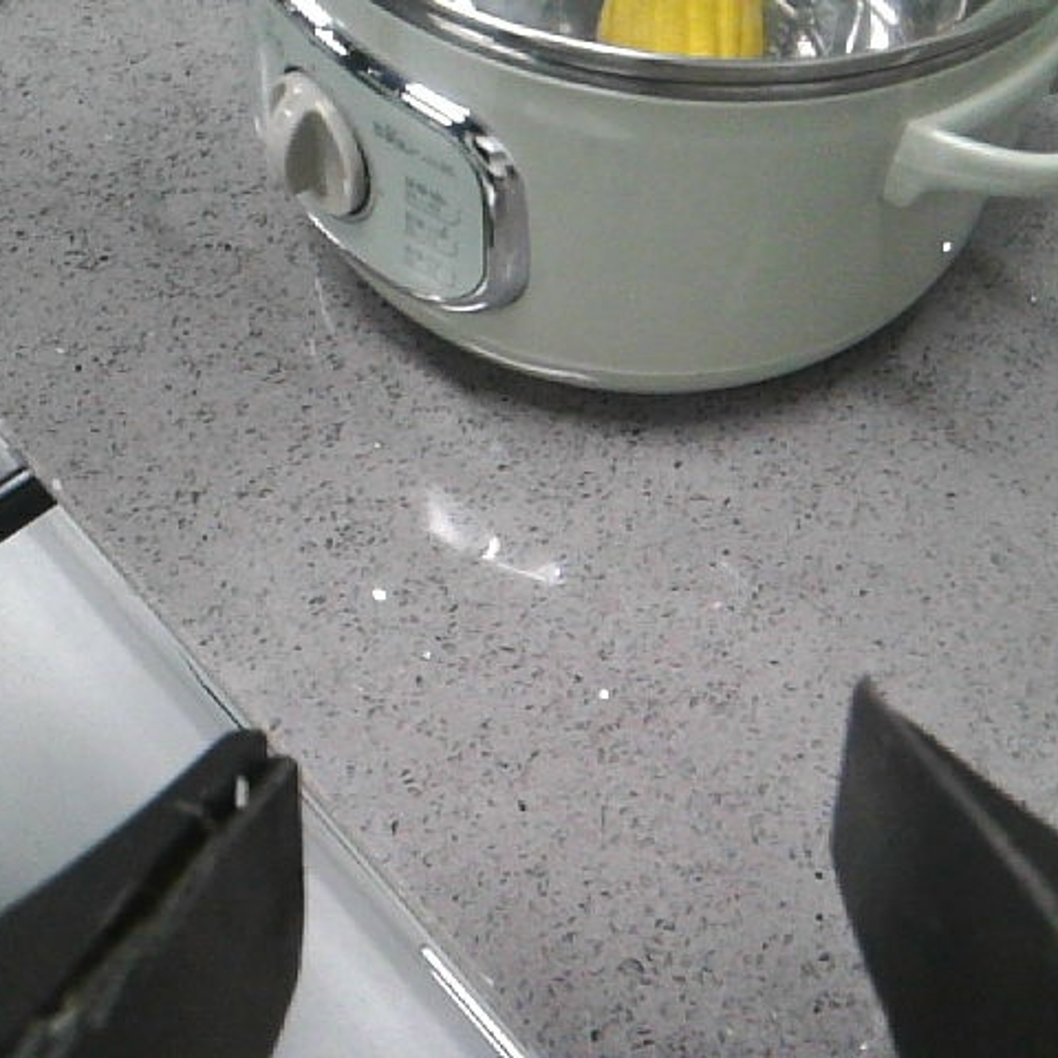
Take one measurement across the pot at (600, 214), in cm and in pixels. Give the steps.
Physical size ≈ 20.3 cm
Opposite edges: (294, 196), (1041, 196)
Size in pixels = 1041 - 294 = 747 px
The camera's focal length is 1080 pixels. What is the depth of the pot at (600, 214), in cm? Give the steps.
Distance from the camera = focal length * physical size / size in pixels = 1080 * 20.3 / 747 = 29.3 cm
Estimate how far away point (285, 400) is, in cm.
35.6
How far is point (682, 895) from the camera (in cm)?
28.6
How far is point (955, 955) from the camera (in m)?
0.087
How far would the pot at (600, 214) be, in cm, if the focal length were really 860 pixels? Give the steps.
Distance from the camera = focal length * physical size / size in pixels = 860 * 20.3 / 747 = 23.4 cm
